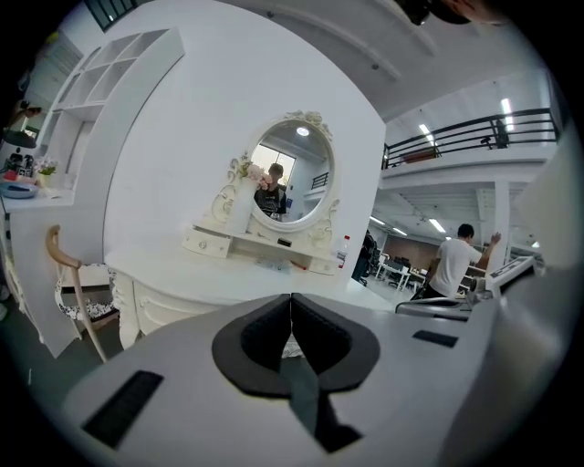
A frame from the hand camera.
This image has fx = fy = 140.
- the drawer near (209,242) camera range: 43.2 centimeters
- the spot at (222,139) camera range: 55.9 centimeters
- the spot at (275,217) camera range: 70.0 centimeters
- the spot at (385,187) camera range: 274.5 centimeters
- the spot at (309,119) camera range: 62.8 centimeters
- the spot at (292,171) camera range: 70.4 centimeters
